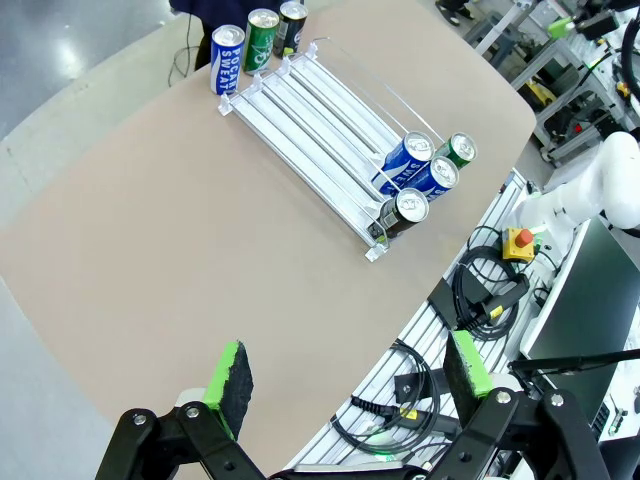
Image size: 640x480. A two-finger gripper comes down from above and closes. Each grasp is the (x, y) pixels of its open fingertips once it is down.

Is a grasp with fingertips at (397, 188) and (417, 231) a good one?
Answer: Yes

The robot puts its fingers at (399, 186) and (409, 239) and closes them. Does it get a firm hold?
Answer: Yes

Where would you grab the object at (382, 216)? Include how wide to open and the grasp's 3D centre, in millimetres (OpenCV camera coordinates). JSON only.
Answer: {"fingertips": [[384, 187], [420, 235]], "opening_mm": 89, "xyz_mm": [124, -47, 527]}

